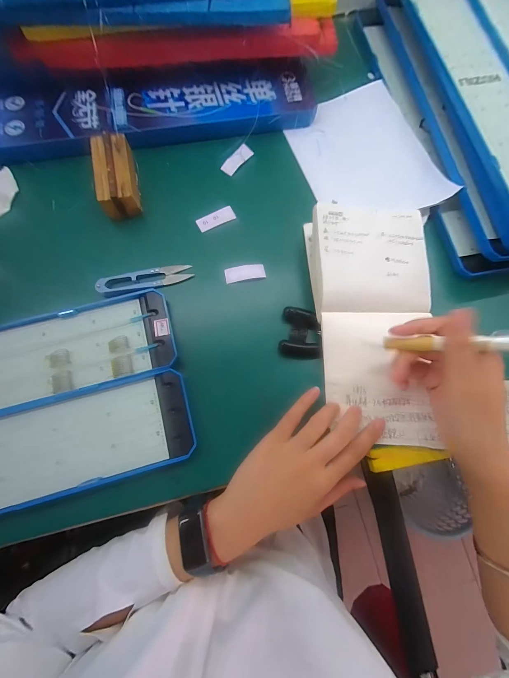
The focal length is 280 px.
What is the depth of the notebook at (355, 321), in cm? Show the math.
Opposite edges: (363, 209), (380, 444)
Actual size ≈ 24.5 cm
Size in pixels = sqrt((380 - 363)^2 + (444 - 209)^2) = 236 px
Distance = focal length * actual size / size in pixels = 280 * 24.5 / 236 = 29.1 cm
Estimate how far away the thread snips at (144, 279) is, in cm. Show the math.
Opposite edges: (94, 288), (192, 273)
Actual size ≈ 11.0 cm
Size in pixels = sqrt((192 - 94)^2 + (288 - 273)^2) = 99 px
Distance = focal length * actual size / size in pixels = 280 * 11.0 / 99 = 31.1 cm
